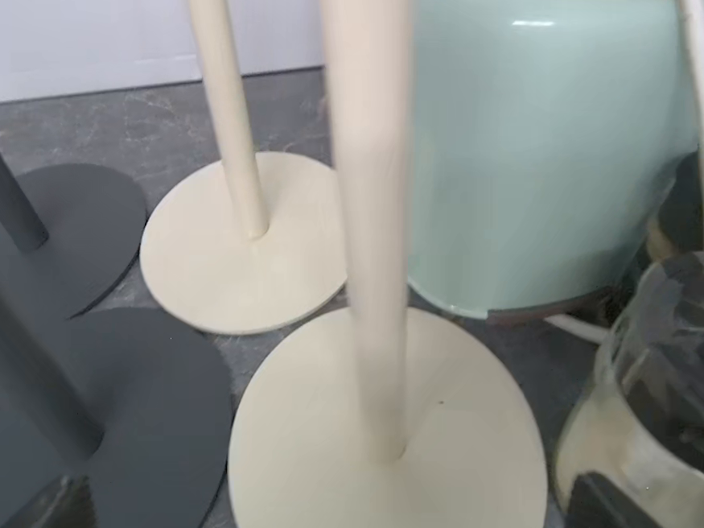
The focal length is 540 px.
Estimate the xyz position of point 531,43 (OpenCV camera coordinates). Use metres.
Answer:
(0.060, -0.069, 0.176)

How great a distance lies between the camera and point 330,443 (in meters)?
0.26

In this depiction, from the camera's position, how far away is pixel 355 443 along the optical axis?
25.7 centimetres

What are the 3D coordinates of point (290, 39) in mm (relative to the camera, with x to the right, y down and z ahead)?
(-56, -191, 470)

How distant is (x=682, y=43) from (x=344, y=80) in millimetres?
136

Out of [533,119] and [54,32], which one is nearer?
[533,119]

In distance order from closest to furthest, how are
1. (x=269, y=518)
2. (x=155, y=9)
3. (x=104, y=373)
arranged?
(x=269, y=518) → (x=104, y=373) → (x=155, y=9)

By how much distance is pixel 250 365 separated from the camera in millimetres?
287

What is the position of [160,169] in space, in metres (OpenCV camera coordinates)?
(-0.140, -0.065, 0.381)

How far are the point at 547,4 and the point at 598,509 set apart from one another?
0.14 m

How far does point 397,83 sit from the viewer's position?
0.11 m

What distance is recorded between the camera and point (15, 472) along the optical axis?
25.5 cm

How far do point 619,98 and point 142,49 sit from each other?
411mm

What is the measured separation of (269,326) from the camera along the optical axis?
11.63 inches

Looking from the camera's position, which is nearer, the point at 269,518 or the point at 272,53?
the point at 269,518

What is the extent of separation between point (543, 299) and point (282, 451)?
0.14m

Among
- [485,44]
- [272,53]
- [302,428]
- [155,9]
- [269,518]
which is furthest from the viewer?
[272,53]

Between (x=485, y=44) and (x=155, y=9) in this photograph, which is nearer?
(x=485, y=44)

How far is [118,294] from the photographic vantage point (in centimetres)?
31.7

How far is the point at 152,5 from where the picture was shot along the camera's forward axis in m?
0.43

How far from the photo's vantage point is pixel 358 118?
4.54 inches

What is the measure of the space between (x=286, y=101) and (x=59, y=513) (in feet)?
1.24

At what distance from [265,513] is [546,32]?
0.680 feet
